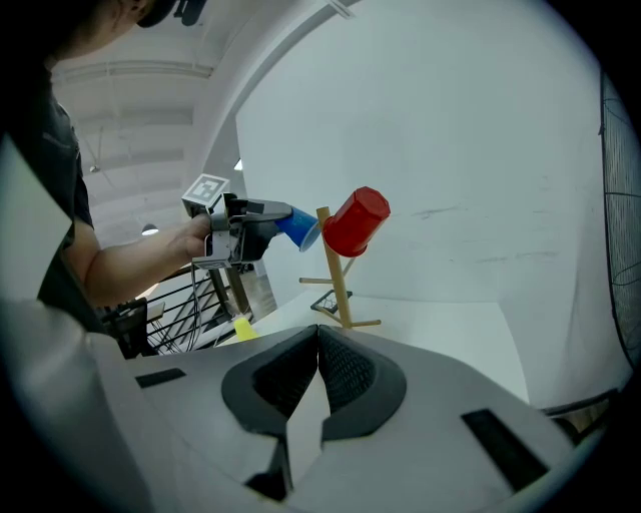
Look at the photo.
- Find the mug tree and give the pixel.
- (338, 280)
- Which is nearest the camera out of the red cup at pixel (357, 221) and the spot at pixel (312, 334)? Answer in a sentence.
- Depth-wise, of the red cup at pixel (357, 221) and the spot at pixel (312, 334), the nearer is the spot at pixel (312, 334).
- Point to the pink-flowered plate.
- I can't spot any pink-flowered plate.
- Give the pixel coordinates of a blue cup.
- (298, 226)
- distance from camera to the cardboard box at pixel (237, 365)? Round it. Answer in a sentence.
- I can't spot any cardboard box.
